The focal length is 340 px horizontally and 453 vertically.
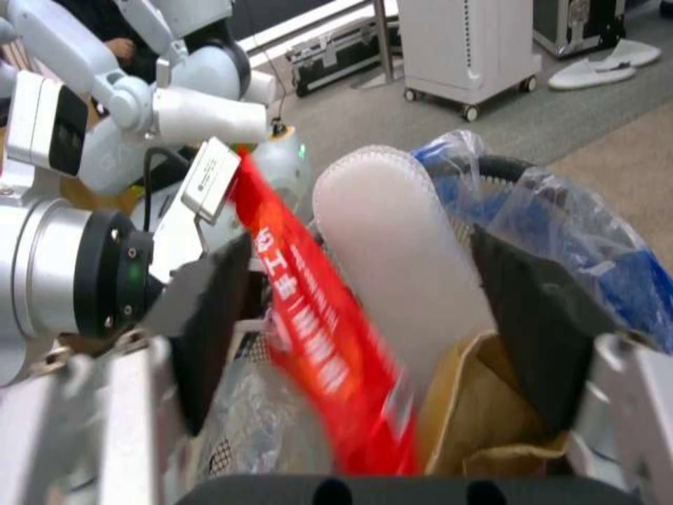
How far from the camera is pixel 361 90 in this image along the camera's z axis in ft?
7.33

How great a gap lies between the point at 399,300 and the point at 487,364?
0.06 metres

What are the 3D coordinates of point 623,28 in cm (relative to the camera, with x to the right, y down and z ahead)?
(120.1, -70.6, 143.0)

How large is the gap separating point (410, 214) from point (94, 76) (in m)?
0.81

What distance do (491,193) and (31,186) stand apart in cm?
26.5

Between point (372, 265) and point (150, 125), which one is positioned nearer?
point (372, 265)

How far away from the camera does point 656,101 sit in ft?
3.42

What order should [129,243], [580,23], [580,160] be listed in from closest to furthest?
[129,243], [580,160], [580,23]

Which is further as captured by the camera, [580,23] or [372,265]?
[580,23]

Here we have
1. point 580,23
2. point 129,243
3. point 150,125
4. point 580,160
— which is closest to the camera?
point 129,243

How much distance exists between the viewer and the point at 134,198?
1.05 metres

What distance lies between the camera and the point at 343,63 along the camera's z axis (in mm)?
2641

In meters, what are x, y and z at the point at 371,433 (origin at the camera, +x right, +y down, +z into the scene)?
(0.019, 0.073, 0.185)

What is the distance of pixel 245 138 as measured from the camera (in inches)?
31.90

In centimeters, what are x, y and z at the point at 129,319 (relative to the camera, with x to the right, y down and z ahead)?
(-13.3, 3.2, 21.9)

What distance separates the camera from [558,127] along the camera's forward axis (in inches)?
44.03

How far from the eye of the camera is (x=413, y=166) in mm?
199

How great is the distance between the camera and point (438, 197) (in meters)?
0.21

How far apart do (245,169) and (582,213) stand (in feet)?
0.66

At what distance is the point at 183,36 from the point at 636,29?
1876 millimetres

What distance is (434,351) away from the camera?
0.25 m

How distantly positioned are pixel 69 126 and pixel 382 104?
181.9 cm
